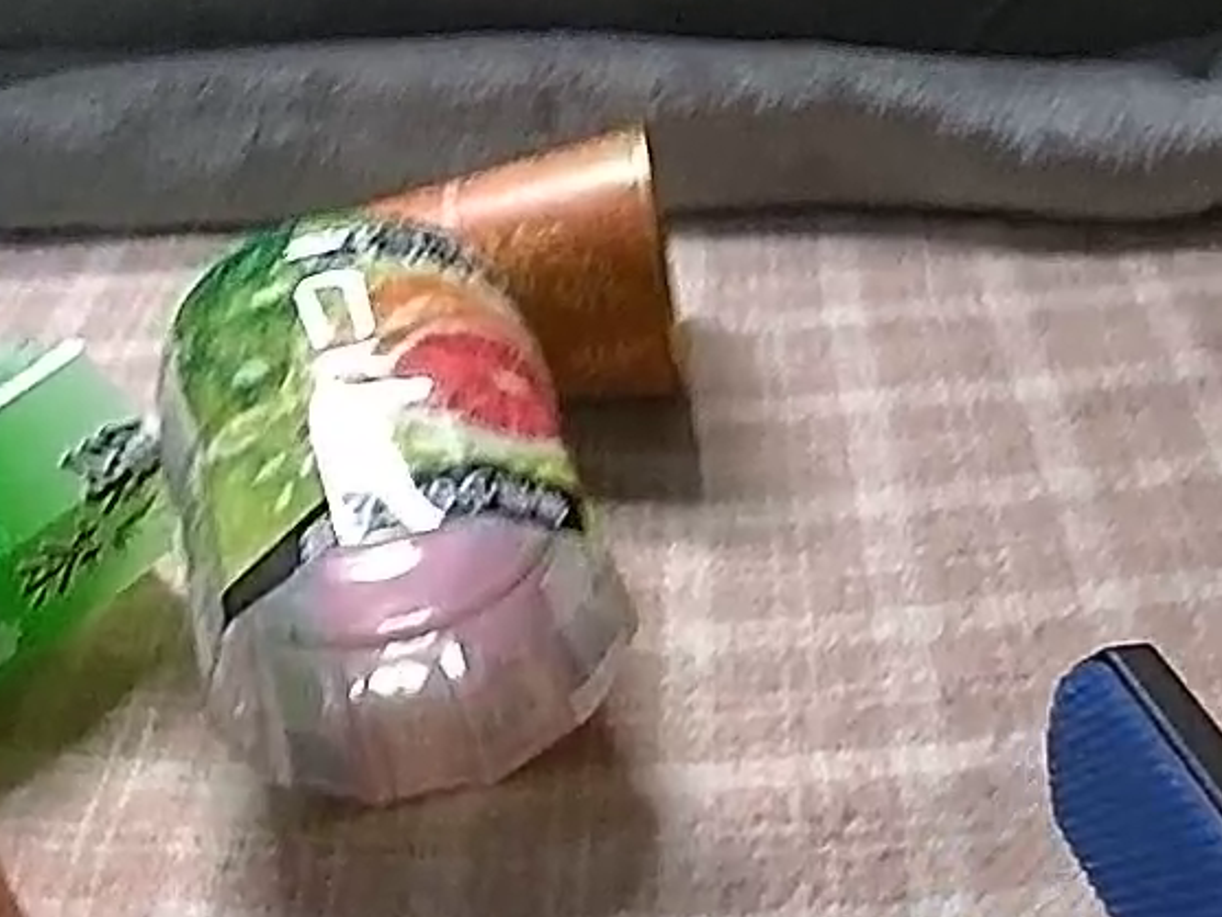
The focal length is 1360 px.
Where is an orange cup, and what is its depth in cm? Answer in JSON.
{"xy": [575, 242], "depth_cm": 32.1}
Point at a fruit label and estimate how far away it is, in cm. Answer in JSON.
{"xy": [356, 391], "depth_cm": 24.2}
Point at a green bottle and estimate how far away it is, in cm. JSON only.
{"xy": [3, 510], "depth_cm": 26.8}
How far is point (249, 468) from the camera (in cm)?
23.9
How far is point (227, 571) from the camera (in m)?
0.23
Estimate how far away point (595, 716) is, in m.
0.27
